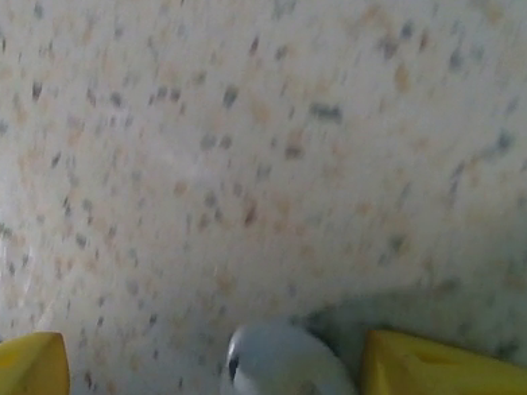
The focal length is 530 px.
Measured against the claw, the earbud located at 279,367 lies right.
